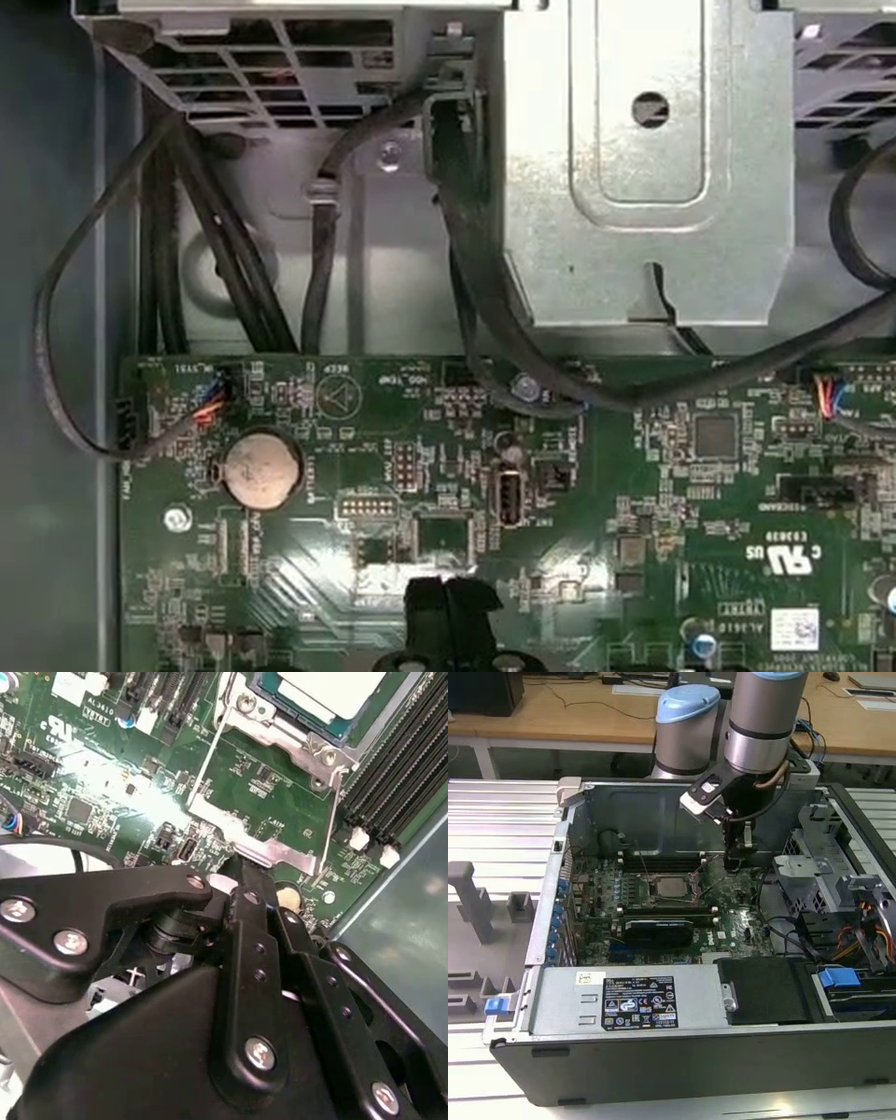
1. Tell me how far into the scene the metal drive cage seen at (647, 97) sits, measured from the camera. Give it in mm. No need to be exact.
129 mm
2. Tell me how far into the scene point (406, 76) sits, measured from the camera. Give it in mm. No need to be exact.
165 mm
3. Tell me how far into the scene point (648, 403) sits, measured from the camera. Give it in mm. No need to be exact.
201 mm
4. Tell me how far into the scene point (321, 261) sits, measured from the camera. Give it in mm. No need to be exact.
221 mm
